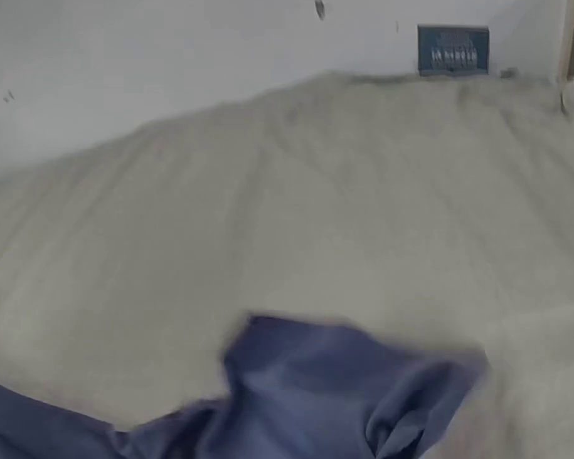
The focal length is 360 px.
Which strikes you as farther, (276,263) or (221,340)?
(276,263)

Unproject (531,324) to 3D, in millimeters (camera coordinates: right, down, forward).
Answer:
(158, 57, 187)

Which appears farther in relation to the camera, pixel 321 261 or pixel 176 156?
pixel 176 156

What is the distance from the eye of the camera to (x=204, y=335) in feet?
0.848

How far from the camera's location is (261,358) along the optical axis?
0.690 ft

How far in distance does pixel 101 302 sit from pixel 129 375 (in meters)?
0.108

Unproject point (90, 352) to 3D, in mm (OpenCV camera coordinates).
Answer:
(-180, 94, 280)

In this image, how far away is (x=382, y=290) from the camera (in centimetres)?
24.6

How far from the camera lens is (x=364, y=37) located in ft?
2.596

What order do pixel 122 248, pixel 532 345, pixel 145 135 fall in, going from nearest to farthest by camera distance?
pixel 532 345 → pixel 122 248 → pixel 145 135

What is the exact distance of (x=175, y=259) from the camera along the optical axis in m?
0.346

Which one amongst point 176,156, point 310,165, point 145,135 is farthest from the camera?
point 145,135

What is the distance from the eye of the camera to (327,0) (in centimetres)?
75.2

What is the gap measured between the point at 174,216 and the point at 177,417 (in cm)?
25.8

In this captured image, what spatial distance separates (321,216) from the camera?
0.337m

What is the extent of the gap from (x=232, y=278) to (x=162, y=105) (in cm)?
79.4

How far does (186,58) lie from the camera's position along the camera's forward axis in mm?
857

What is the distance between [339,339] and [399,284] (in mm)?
71

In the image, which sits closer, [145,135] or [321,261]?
[321,261]

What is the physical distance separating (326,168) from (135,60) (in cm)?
74.8

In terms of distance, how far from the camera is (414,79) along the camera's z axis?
0.780 metres

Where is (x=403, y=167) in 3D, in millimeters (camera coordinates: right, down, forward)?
(125, -72, 380)

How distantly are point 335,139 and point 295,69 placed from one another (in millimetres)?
461
